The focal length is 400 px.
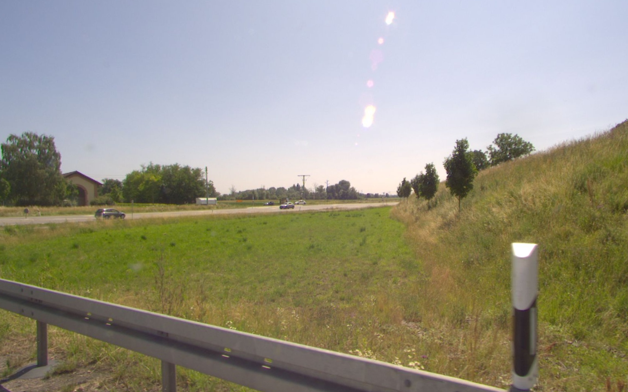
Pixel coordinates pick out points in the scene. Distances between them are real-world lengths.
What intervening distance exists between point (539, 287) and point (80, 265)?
22683 millimetres

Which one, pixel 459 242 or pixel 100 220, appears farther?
pixel 100 220

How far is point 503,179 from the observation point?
28.2 m

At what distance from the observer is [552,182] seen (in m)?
18.5

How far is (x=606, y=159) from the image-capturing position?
15.7 m

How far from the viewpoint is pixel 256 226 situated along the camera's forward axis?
1873 inches

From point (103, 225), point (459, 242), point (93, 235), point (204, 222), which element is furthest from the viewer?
point (204, 222)

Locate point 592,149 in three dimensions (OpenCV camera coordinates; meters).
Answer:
(13.47, -2.14, 18.59)

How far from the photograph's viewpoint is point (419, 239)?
82.1ft

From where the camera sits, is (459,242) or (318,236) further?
(318,236)

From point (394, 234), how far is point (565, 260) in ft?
82.8

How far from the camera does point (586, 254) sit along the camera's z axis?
11.1 meters

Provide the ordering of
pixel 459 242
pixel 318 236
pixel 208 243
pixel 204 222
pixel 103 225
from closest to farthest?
pixel 459 242, pixel 208 243, pixel 318 236, pixel 103 225, pixel 204 222

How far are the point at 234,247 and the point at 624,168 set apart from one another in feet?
75.6

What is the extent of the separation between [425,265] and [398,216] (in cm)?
3434

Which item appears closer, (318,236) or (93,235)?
(318,236)

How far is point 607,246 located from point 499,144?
202ft

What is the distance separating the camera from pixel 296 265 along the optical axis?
21.3 meters

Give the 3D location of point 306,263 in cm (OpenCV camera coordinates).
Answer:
(-39, 360, 2215)

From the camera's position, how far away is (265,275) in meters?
18.8

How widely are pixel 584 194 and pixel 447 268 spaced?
19.2 ft

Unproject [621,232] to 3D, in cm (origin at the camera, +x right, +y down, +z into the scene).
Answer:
(878, 100, 1088)

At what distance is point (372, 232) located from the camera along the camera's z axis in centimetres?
3883
